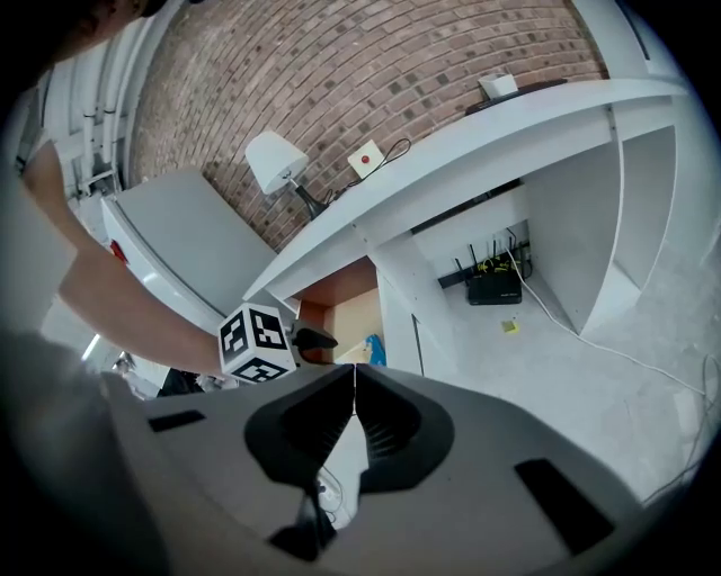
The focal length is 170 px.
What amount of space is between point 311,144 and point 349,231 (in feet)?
2.114

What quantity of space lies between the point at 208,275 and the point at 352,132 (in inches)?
34.05

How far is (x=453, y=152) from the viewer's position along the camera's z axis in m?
0.132

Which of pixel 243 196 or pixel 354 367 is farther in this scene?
pixel 243 196

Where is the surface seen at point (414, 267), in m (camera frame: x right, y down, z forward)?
(0.173, -0.049, 0.515)

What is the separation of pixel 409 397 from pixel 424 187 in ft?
0.811

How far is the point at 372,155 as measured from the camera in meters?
0.537

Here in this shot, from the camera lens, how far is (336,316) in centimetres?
52.2

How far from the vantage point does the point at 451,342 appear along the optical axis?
61.9 cm

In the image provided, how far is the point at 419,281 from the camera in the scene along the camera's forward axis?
1.684ft

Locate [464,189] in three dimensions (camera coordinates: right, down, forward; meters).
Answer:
(0.152, -0.134, 0.203)

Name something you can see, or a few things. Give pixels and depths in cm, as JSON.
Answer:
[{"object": "drawer", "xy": [339, 316], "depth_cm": 51.1}, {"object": "black router", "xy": [495, 289], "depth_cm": 68.3}]

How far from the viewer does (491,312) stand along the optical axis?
667 millimetres

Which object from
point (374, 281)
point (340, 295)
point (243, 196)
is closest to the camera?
point (374, 281)

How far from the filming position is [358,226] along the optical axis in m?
0.277

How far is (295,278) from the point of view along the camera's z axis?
1.268 ft

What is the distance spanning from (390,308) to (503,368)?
23.83 inches

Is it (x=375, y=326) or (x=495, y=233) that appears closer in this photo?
(x=375, y=326)
